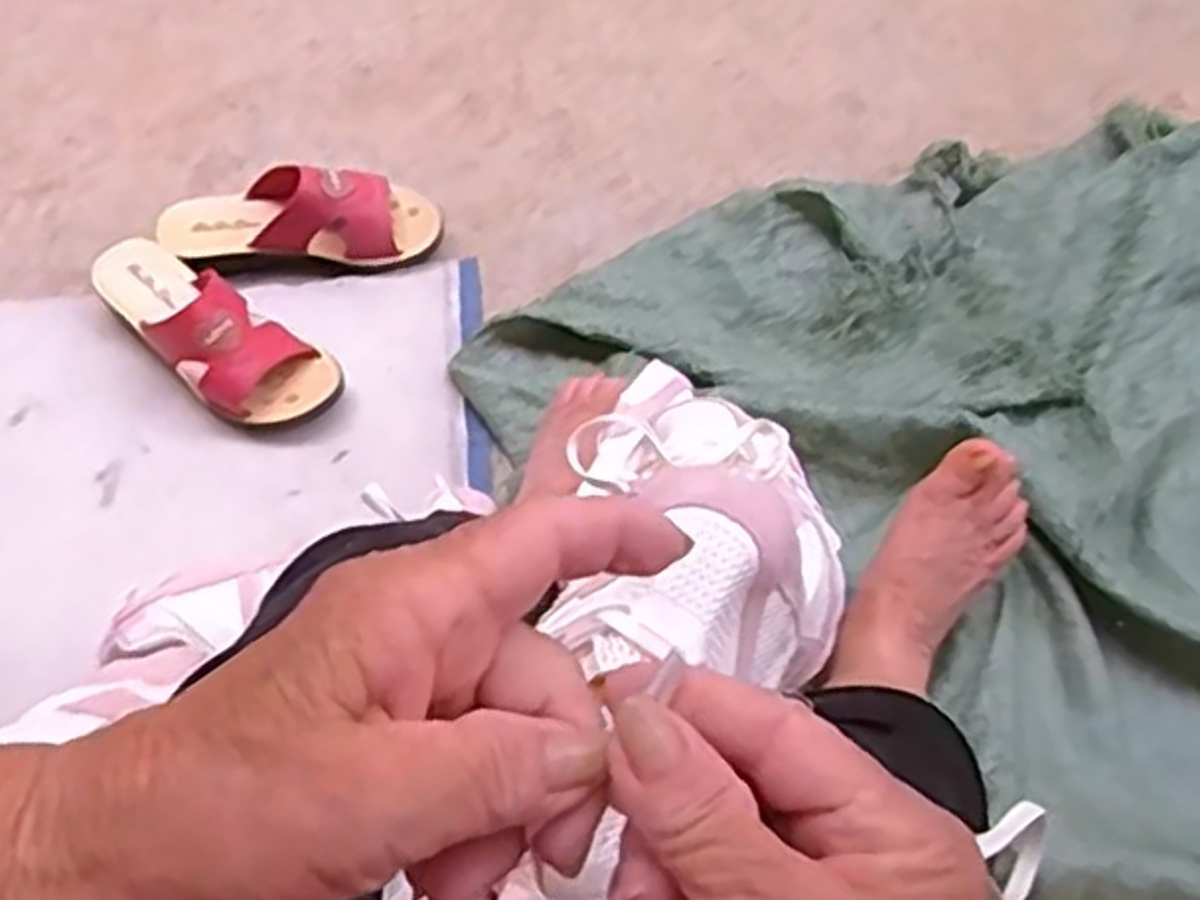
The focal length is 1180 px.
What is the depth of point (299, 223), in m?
0.93
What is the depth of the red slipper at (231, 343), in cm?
91.4
